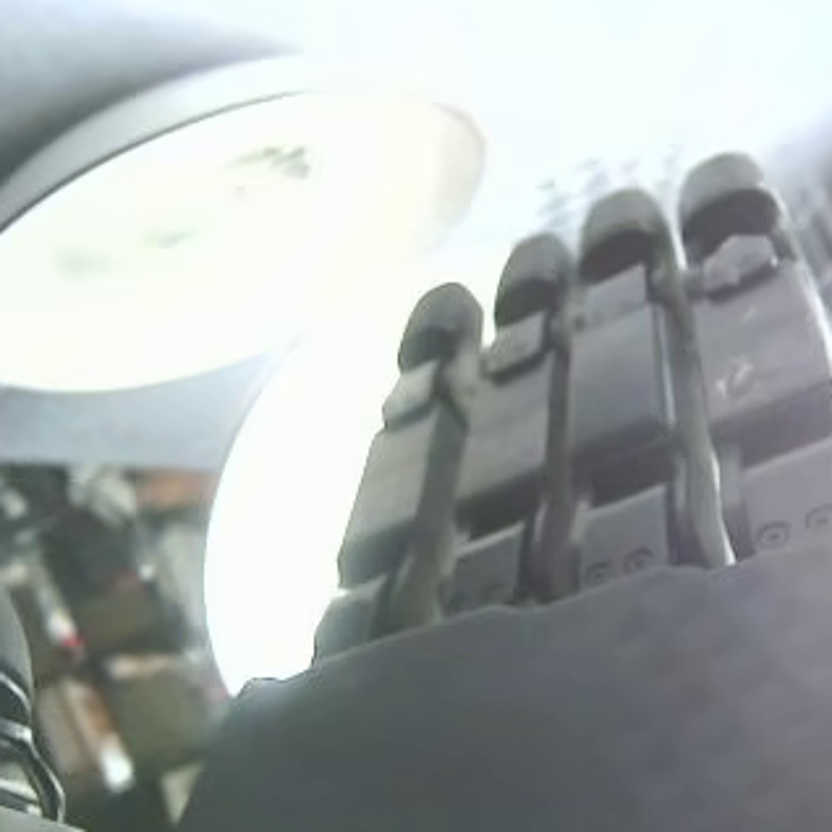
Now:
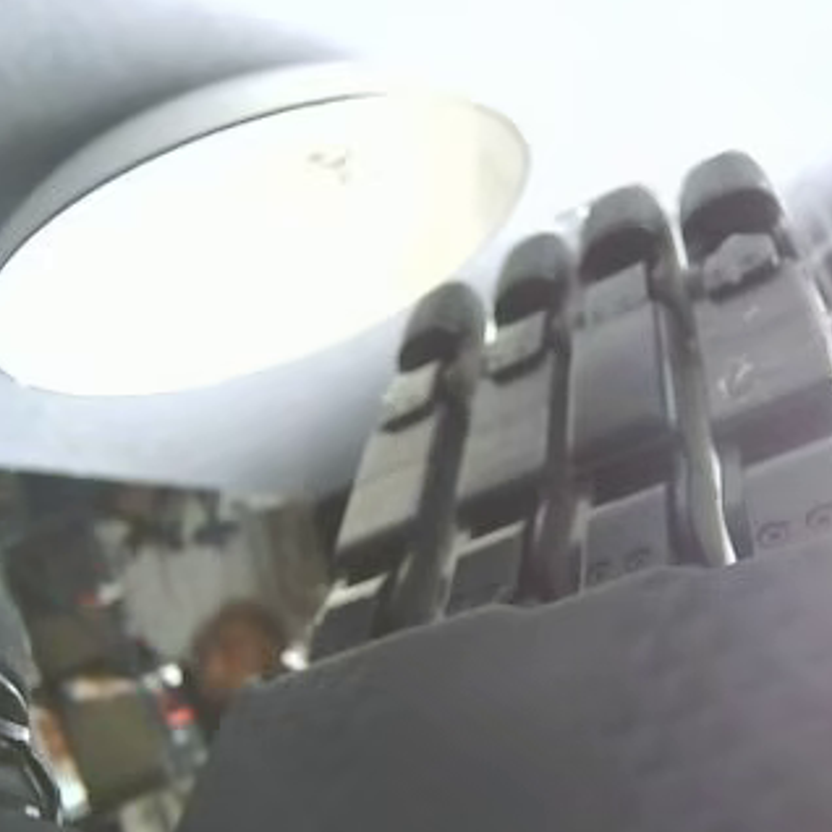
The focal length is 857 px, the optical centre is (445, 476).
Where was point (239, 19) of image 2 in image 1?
[171, 23]
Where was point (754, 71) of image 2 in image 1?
[728, 33]
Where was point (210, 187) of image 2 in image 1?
[170, 185]
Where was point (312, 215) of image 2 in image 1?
[279, 206]
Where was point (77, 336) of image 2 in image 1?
[52, 338]
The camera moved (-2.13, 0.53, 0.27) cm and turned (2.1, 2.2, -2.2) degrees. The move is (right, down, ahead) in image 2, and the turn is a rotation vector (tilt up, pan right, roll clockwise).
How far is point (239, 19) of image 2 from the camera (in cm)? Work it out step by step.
In image 1: (171, 23)
Lens distortion: small
Corrected for the turn = (171, 23) rotated by (-2.1, -2.2, 2.2) degrees = (157, 46)
Shift in x = 157 - 239 = -82 px
Pixels from centre = 157 - 445 = -288 px
Depth = (focal length · move right - pixels from centre · move ahead) / shift = (857 · (-2.13) - (-288) · 0.27) / (-82) = (-1825.41 - (-77.76)) / (-82) = -1747.65 / (-82) = 21.3 cm
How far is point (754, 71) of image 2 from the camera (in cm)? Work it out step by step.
In image 1: (728, 33)
Lens distortion: small
Corrected for the turn = (728, 33) rotated by (-2.1, -2.2, 2.2) degrees = (703, 87)
Shift in x = 703 - 754 = -51 px
Pixels from centre = 703 - 445 = 258 px
Depth = (focal length · move right - pixels from centre · move ahead) / shift = (857 · (-2.13) - 258 · 0.27) / (-51) = (-1825.41 - 69.66) / (-51) = -1895.07 / (-51) = 37.2 cm
